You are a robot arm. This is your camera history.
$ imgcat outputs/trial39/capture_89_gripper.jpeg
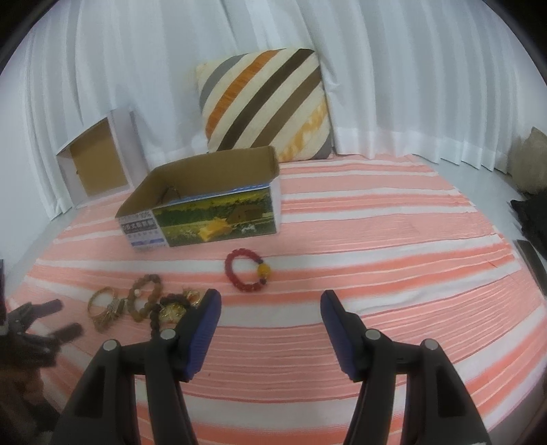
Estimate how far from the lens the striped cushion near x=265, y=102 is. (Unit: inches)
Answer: 19.4 inches
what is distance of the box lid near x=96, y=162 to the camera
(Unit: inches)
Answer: 24.1 inches
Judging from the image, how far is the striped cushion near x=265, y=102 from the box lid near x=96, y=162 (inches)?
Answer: 28.6 inches
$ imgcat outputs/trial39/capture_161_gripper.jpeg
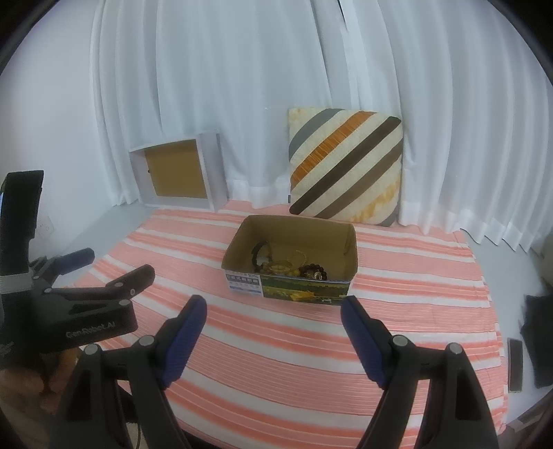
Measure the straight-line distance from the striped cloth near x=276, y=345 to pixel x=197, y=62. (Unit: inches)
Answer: 36.5 inches
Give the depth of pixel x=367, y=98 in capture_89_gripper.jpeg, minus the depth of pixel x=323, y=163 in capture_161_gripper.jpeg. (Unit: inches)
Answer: -6.0 inches
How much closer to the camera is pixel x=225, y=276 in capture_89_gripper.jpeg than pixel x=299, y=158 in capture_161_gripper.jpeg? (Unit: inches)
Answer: 15.2 inches
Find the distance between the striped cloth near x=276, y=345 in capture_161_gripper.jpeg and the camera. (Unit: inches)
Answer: 14.5 inches
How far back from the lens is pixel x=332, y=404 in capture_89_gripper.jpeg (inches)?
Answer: 4.9 inches
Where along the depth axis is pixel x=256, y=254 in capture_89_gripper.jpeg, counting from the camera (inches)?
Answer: 11.3 inches
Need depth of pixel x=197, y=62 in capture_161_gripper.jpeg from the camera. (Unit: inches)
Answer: 21.7 inches
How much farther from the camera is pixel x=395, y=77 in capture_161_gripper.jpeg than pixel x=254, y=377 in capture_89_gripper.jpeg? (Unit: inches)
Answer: 10.6 inches
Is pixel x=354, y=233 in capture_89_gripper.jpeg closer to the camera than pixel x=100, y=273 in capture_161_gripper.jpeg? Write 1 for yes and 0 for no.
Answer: 1
